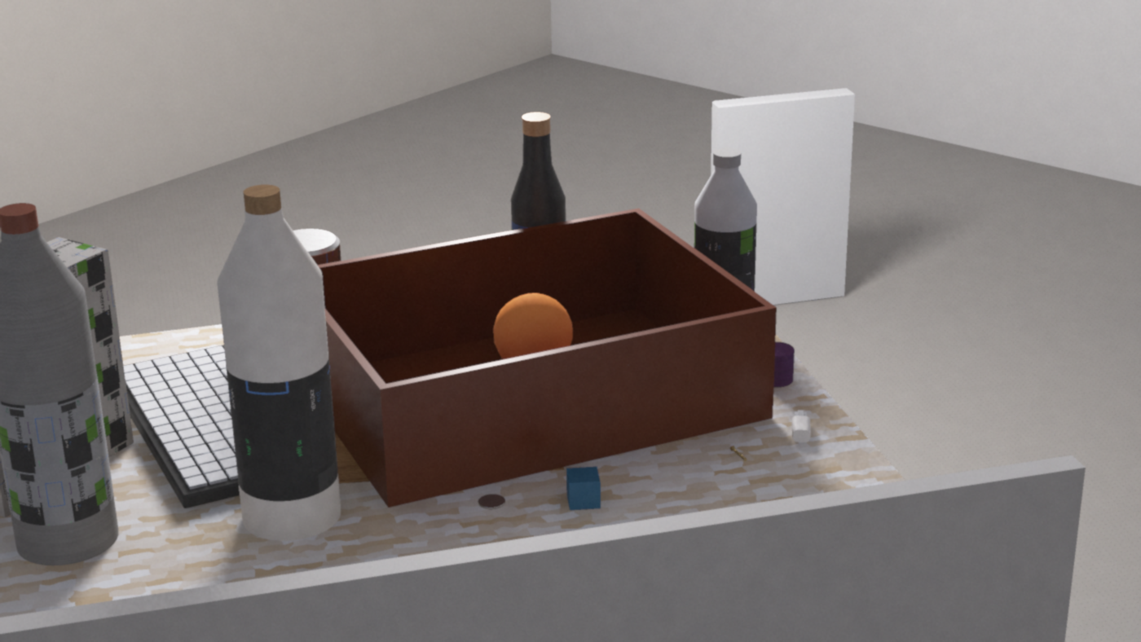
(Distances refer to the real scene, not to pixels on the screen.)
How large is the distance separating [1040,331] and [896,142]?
1.351 meters

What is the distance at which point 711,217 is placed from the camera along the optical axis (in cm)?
189.6

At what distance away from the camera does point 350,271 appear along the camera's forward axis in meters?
1.828

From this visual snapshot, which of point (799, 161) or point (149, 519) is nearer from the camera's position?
point (149, 519)

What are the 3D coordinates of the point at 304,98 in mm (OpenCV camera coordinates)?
(-808, -677, 5388)

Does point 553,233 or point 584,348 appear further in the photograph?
point 553,233

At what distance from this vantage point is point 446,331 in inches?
74.90

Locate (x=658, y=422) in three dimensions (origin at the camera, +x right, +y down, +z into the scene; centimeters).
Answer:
(8.4, 9.7, 169.6)

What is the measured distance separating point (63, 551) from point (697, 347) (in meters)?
0.603

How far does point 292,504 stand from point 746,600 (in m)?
0.446

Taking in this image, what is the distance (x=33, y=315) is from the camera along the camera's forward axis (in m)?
1.434

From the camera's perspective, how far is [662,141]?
5.326 meters

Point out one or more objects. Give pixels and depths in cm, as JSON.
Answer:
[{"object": "bottle", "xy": [50, 403], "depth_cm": 146.7}, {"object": "plug", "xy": [801, 427], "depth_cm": 170.6}]

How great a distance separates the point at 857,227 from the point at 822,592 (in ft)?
11.207

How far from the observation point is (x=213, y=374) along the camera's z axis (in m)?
1.825

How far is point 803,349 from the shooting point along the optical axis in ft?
13.070

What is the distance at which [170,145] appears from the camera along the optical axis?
5049mm
